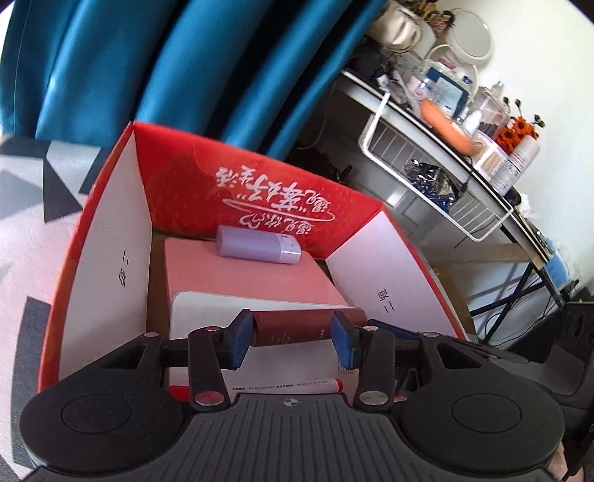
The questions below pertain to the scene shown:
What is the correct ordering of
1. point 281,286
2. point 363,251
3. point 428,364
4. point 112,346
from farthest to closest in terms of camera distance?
1. point 363,251
2. point 281,286
3. point 112,346
4. point 428,364

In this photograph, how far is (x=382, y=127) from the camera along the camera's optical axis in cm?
61.4

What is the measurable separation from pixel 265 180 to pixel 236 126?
185mm

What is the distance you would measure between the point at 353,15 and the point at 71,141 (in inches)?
18.43

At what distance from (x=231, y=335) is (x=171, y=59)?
33.9 cm

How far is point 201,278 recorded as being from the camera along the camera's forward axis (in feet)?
0.79

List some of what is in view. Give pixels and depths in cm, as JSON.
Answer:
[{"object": "red box", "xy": [259, 185], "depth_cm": 27.5}]

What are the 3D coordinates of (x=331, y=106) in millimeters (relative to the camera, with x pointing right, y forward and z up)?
(122, 880, 467)

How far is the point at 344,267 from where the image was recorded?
0.36 m

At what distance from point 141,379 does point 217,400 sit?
0.073 ft

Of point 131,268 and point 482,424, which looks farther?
point 131,268

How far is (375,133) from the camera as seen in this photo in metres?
0.62

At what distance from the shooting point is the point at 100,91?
0.843 ft

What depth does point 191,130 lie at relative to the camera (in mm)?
362

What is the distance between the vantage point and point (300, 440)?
0.04 meters

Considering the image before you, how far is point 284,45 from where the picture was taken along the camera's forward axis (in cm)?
31.3

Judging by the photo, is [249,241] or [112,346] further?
[249,241]

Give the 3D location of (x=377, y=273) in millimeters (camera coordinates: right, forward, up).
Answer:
(96, 323, -38)
